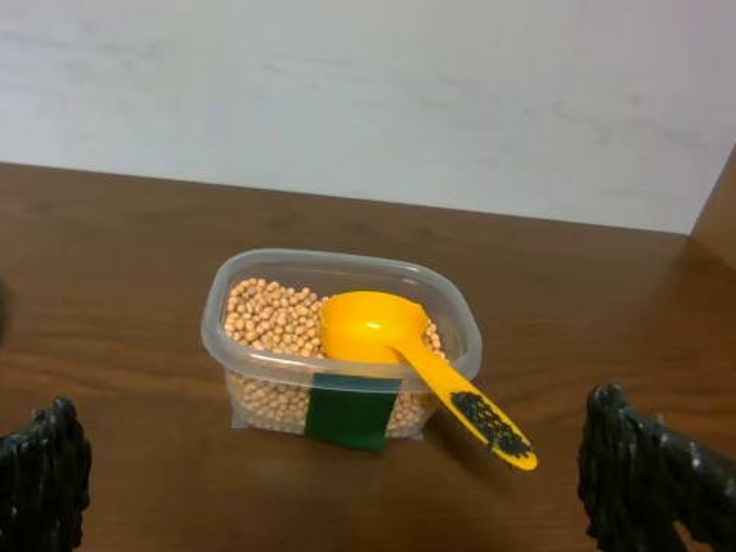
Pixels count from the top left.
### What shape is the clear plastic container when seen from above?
A rectangle with rounded corners

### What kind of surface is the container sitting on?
It is sitting on a brown surface with a wood-grain look.

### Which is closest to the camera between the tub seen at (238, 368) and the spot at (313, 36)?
the tub seen at (238, 368)

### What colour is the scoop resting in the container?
The scoop is yellow.

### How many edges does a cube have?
A cube has 12 edges.

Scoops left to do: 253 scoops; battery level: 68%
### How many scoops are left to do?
There are 253 scoops left to do.

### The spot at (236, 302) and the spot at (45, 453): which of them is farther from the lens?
the spot at (236, 302)

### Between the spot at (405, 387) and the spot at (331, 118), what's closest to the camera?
the spot at (405, 387)

